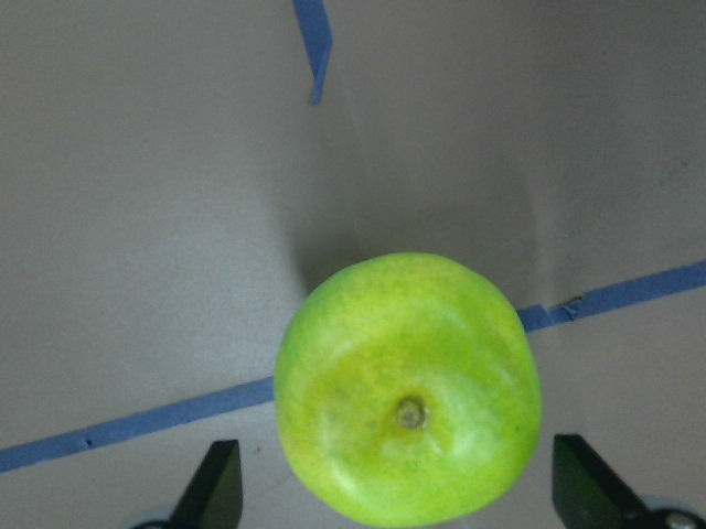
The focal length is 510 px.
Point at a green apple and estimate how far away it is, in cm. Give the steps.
Pixel: (408, 399)
Opposite edges: (278, 422), (532, 358)
Apparent size = sqrt((532 - 278)^2 + (422 - 358)^2) = 262 px
Actual size: about 7.5 cm
Depth = focal length * actual size / apparent size = 510 * 7.5 / 262 = 14.6 cm
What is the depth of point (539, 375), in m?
0.200
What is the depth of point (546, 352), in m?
0.197
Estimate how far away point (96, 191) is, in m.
0.188
